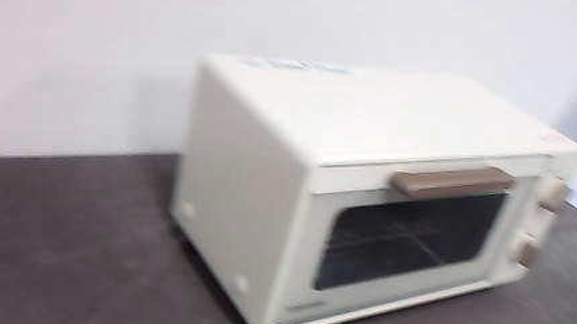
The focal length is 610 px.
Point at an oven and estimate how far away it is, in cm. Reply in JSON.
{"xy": [383, 192], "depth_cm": 49.9}
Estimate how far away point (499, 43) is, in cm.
106.9
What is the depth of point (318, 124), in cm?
49.2
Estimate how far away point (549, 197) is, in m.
0.652
